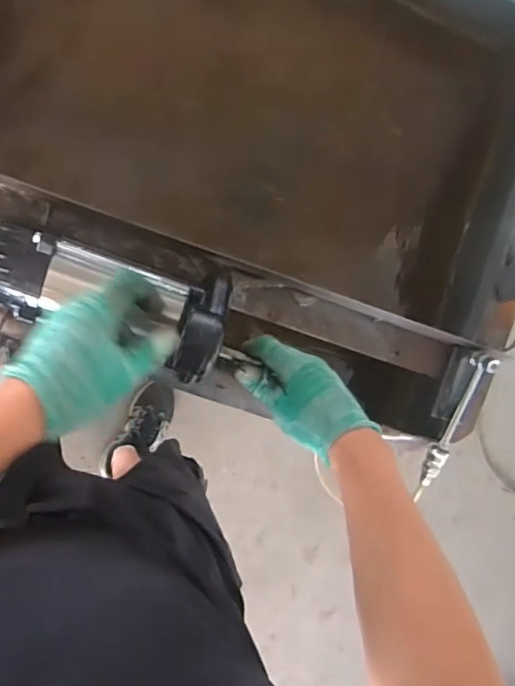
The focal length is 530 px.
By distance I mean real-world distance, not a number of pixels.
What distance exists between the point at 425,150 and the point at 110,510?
0.626 metres

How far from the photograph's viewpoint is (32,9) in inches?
26.40

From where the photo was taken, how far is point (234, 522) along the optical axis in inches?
58.60

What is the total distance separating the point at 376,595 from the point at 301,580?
107.2 centimetres

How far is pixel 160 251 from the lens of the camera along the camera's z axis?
598mm

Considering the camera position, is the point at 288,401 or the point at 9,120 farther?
the point at 9,120

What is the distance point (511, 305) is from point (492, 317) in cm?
2.5

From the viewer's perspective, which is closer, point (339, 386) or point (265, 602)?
point (339, 386)

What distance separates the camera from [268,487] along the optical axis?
57.48 inches

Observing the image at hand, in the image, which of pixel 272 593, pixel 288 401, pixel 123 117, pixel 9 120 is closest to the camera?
pixel 288 401

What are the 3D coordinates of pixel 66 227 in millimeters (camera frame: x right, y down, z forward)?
(-209, -123, 560)

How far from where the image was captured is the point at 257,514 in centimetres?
147.5

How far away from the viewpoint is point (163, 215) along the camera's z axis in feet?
2.618

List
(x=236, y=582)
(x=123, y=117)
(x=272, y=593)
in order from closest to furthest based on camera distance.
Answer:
(x=236, y=582) → (x=123, y=117) → (x=272, y=593)

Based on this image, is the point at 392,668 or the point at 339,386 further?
the point at 339,386

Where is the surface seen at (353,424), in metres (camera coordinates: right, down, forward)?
(0.085, 0.078, 0.507)

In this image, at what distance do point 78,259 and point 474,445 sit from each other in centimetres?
134.5

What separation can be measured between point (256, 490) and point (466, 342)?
0.939 meters

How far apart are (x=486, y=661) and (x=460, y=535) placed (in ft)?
4.213

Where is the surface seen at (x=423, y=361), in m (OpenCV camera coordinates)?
(0.194, 0.025, 0.670)

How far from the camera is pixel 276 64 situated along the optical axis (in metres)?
0.770

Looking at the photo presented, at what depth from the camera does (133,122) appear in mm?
768

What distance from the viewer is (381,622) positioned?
436mm
